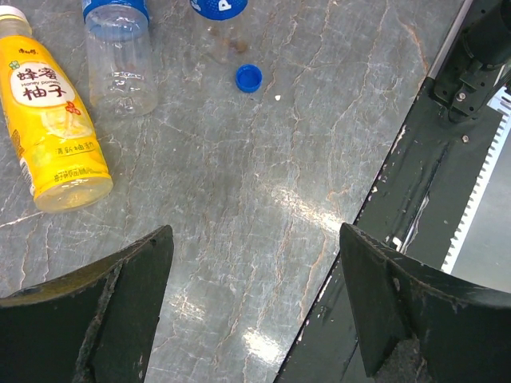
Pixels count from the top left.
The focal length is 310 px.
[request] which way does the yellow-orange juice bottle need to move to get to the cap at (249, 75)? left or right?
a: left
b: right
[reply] b
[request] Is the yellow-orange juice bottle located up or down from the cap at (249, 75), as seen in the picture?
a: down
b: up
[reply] a
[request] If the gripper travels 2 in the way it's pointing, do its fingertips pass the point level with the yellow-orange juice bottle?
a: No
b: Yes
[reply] a
